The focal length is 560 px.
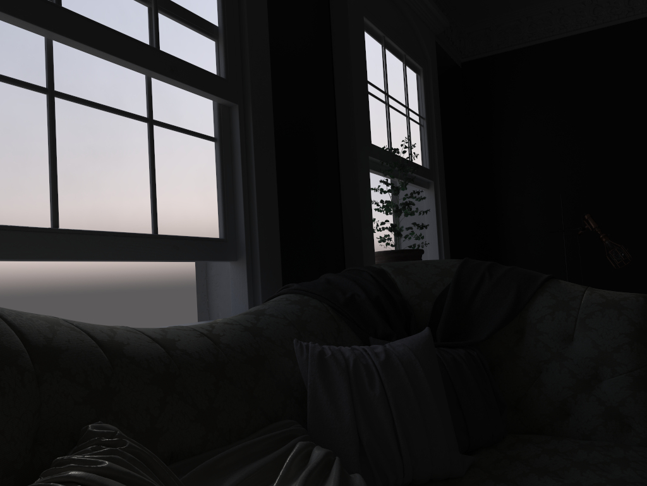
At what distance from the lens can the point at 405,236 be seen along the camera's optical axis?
13.1 feet

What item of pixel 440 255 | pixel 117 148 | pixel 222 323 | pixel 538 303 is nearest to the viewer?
pixel 222 323

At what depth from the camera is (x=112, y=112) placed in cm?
205

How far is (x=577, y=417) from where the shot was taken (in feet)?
6.93

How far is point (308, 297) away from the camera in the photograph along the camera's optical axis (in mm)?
2102

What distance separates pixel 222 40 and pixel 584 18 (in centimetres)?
483

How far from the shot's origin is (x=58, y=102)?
73.3 inches

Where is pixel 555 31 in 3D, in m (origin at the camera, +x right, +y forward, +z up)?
(2.48, 6.01, 2.38)

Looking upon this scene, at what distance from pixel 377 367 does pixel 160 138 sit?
1277 millimetres

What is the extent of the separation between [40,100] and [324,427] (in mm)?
1361

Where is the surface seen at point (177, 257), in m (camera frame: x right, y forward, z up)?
(-0.58, 2.25, -0.01)

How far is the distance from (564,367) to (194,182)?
5.48 feet

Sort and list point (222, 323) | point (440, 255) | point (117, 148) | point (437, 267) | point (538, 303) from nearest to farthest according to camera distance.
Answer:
point (222, 323) → point (117, 148) → point (538, 303) → point (437, 267) → point (440, 255)

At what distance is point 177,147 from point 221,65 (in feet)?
1.57

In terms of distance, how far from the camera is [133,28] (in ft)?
6.88

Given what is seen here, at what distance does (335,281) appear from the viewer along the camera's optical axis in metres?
2.26

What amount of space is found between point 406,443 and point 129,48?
5.44 feet

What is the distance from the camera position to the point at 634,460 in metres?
1.79

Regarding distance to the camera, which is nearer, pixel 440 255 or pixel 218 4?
pixel 218 4

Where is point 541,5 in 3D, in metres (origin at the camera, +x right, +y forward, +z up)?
(2.34, 6.01, 2.66)

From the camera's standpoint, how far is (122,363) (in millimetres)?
1233

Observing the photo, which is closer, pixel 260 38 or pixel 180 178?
pixel 180 178

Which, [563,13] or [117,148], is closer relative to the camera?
[117,148]
